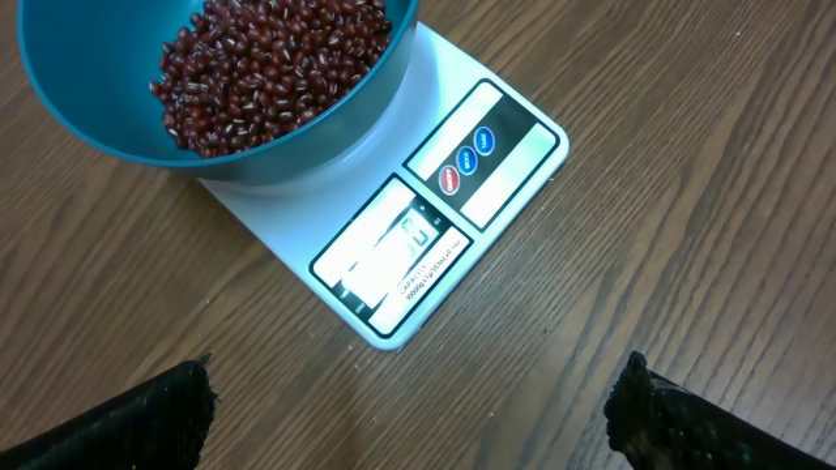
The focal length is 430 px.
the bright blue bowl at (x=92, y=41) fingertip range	22.0 centimeters
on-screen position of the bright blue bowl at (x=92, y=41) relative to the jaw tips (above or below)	above
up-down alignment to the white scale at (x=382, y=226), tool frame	2.0 centimeters down
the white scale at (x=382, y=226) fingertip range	13.3 centimeters
